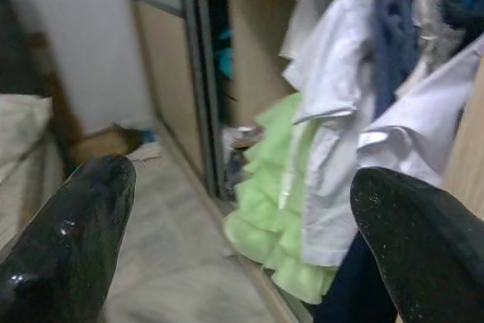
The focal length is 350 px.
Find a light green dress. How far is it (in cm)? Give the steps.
Pixel: (265, 232)
Opposite edges: (263, 113), (284, 290)
Size in the image = √((284 - 263)² + (290 - 113)²) = 178 px
True size ≈ 36.3 cm
Depth = focal length · true size / size in the image = 350 · 36.3 / 178 = 71.4 cm
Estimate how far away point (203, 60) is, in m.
1.023
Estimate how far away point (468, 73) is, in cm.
36.2
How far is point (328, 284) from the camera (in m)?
0.620
